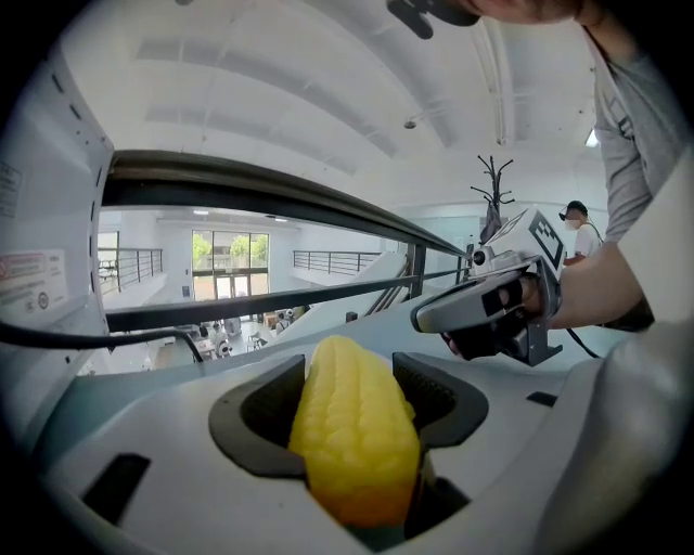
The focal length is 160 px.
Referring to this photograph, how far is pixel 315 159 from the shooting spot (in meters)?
3.941

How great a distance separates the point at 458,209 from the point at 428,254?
167.6 cm

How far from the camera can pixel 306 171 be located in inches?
175.71

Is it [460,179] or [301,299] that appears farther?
[460,179]

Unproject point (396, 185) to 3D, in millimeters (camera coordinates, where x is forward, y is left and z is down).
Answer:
(3962, -1307, -2423)

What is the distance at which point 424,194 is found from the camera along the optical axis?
3506 mm

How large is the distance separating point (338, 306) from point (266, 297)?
2106 millimetres

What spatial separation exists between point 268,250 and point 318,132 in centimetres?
525.9

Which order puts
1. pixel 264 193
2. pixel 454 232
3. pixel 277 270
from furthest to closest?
pixel 277 270 → pixel 454 232 → pixel 264 193

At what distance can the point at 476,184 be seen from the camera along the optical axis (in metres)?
2.698

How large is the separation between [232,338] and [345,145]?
757.2 centimetres

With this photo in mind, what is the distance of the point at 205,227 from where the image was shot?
4.999 metres

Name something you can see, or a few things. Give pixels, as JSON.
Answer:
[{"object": "corn cob", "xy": [352, 434]}]

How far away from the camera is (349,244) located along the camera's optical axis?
17.731ft

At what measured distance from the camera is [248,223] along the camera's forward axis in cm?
597.5

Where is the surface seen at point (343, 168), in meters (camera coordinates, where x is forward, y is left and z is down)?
(4.410, 0.129, -3.250)

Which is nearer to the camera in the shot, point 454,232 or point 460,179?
point 460,179

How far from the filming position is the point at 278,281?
6972 millimetres
